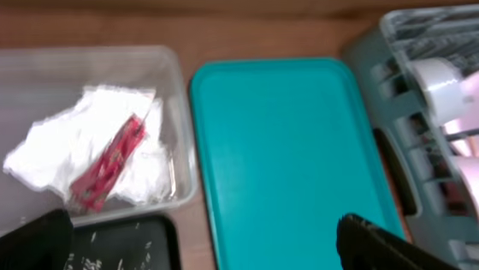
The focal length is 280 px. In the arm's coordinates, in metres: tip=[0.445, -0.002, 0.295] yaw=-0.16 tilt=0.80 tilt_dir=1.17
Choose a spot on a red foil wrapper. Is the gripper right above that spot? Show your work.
Red foil wrapper: pixel (91, 187)
Spot straight below the gripper: (153, 216)
Gap right in the image ≈ -0.074 m
Gap up in the image ≈ 0.032 m
Image right, in the arm's axes = (cos(yaw), sin(yaw)) = (cos(-0.16), sin(-0.16)) = (0.987, -0.159)
Image up, in the arm's axes = (-sin(yaw), cos(yaw)) = (0.159, 0.987)
Move = gap right × image right + gap up × image up = -0.074 × (0.987, -0.159) + 0.032 × (0.159, 0.987) = (-0.068, 0.043) m
New position = tip + move = (0.445, -0.002) + (-0.068, 0.043) = (0.377, 0.041) m
Length of the move = √((-0.068)² + 0.043²) = 0.080 m
Lined up (within 0.02 m)? 0.080 ≥ 0.02, so no
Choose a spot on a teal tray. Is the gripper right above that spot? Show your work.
Teal tray: pixel (293, 172)
Spot straight below the gripper: (153, 216)
Gap right in the image ≈ 0.216 m
Gap up in the image ≈ 0.067 m
Image right, in the arm's axes = (cos(yaw), sin(yaw)) = (cos(-0.16), sin(-0.16)) = (0.987, -0.159)
Image up, in the arm's axes = (-sin(yaw), cos(yaw)) = (0.159, 0.987)
Move = gap right × image right + gap up × image up = 0.216 × (0.987, -0.159) + 0.067 × (0.159, 0.987) = (0.224, 0.032) m
New position = tip + move = (0.445, -0.002) + (0.224, 0.032) = (0.669, 0.030) m
Length of the move = √(0.224² + 0.032²) = 0.226 m
Lined up (within 0.02 m)? 0.226 ≥ 0.02, so no
